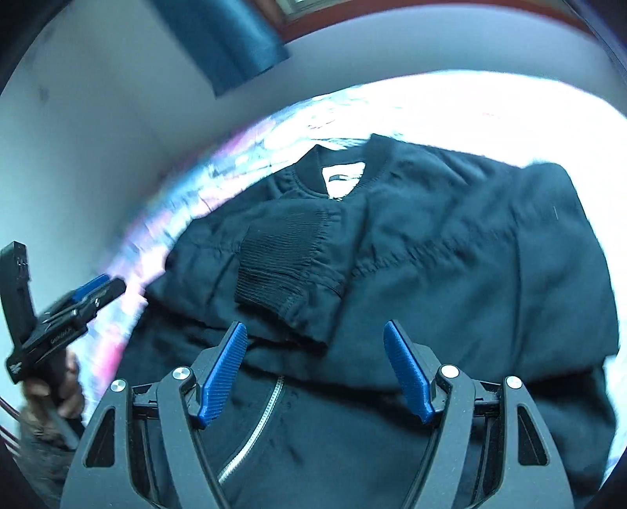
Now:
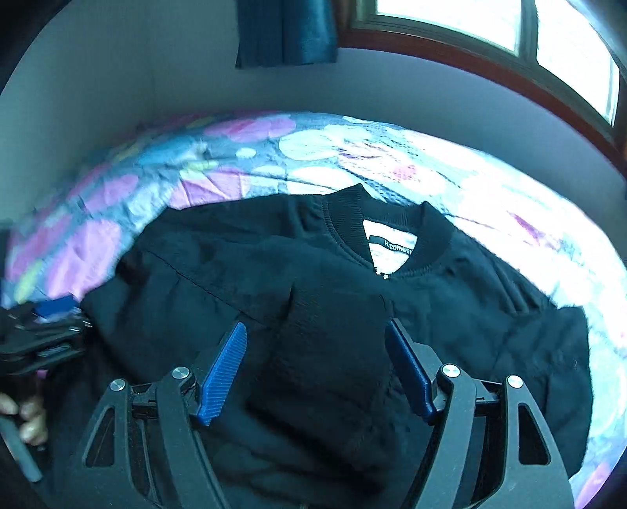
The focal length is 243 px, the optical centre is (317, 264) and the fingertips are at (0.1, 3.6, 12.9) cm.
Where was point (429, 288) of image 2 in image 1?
[374, 193]
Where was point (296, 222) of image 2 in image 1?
[275, 190]
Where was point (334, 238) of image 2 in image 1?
[301, 189]
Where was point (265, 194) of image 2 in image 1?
[257, 182]
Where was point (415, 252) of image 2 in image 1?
[364, 173]
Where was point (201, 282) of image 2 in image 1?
[212, 244]
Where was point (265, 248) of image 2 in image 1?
[250, 211]
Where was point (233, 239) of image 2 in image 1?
[232, 215]
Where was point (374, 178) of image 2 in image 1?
[334, 135]
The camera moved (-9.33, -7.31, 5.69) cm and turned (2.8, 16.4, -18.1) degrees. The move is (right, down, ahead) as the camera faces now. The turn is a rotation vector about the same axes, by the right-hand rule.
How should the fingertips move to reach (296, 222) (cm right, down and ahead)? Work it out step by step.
Match in image 1: (275, 190)
Lens distortion: small
With the camera's turn undone = (275, 190) rotated by (-2.8, -16.4, 18.1) degrees = (226, 176)
Disparity in x = 226 - 296 = -70 px
Pixels from centre = 226 - 317 = -91 px
Depth = (focal length * move right - pixels from centre * move ahead) / disparity = (243 * (-9.33) - (-91) * 5.69) / (-70) = (-2267.19 - (-517.79)) / (-70) = -1749.4 / (-70) = 25.0 cm
Right of the camera = (x - centre x) * depth / focal length = (296 - 317) * 25.0 / 243 = -2.2 cm
Down from the camera = (y - centre y) * depth / focal length = (222 - 264) * 25.0 / 243 = -4.3 cm
Offset = (right, down, depth) - fingertips = (-2.2, -4.3, 25.0) - (0.1, 3.6, 12.9) = (-2.3, -7.9, 12.1) cm
Would closing now pinch that exact spot? no
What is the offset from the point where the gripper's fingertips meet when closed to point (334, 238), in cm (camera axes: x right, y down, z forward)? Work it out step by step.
Match in image 1: (301, 189)
Lens distortion: small
With the camera's turn undone = (301, 189) rotated by (-2.8, -16.4, 18.1) degrees = (254, 186)
Disparity in x = 254 - 334 = -80 px
Pixels from centre = 254 - 317 = -63 px
Depth = (focal length * move right - pixels from centre * move ahead) / disparity = (243 * (-9.33) - (-63) * 5.69) / (-80) = (-2267.19 - (-358.47)) / (-80) = -1908.72 / (-80) = 23.9 cm
Right of the camera = (x - centre x) * depth / focal length = (334 - 317) * 23.9 / 243 = 1.7 cm
Down from the camera = (y - centre y) * depth / focal length = (238 - 264) * 23.9 / 243 = -2.6 cm
Offset = (right, down, depth) - fingertips = (1.7, -2.6, 23.9) - (0.1, 3.6, 12.9) = (1.6, -6.2, 11.0) cm
Would closing now pinch that exact spot? no
